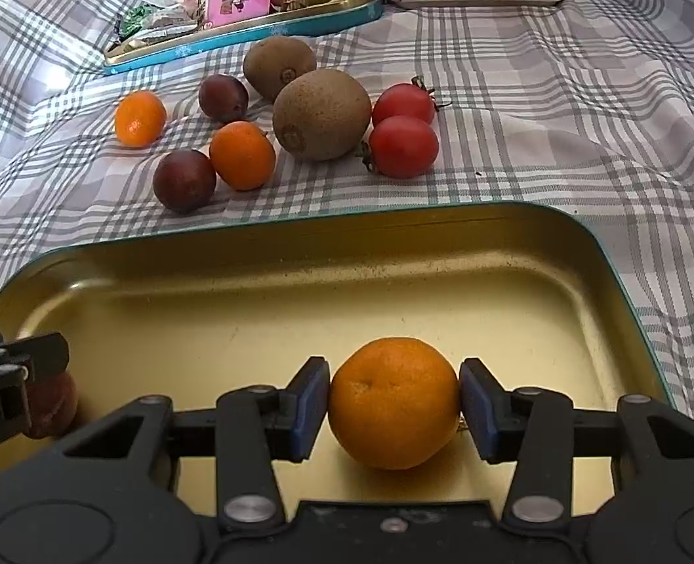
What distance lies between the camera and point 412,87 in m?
0.272

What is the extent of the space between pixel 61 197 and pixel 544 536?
14.24 inches

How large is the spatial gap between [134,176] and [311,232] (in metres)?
0.160

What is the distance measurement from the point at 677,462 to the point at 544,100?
0.940 feet

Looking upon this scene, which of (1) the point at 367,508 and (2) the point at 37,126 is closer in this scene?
(1) the point at 367,508

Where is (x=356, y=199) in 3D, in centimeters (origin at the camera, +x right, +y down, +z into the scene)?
(0.5, -4.3, 25.3)

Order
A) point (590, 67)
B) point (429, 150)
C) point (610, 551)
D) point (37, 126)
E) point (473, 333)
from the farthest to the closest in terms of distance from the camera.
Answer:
point (37, 126) > point (590, 67) > point (429, 150) > point (473, 333) > point (610, 551)

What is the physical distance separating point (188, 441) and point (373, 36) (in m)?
0.390

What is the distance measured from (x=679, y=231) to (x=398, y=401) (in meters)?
0.179

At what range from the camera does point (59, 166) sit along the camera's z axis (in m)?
0.345

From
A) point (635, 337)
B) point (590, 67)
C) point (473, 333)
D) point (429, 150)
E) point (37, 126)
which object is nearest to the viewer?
point (635, 337)

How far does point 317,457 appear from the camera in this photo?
0.593 ft

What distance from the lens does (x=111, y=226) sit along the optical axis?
0.279 metres

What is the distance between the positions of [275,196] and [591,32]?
1.068 feet

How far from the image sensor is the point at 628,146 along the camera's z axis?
0.248 m

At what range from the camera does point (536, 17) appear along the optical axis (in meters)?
0.393

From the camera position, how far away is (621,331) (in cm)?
16.4

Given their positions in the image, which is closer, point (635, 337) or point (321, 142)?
point (635, 337)

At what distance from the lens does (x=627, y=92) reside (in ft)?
0.933

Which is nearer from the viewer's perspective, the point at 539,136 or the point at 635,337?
the point at 635,337

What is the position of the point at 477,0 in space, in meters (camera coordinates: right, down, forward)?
(0.124, -0.275, 0.412)

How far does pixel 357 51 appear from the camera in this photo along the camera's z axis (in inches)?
15.02

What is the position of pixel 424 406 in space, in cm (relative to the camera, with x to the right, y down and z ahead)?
(2.0, 3.3, 12.5)
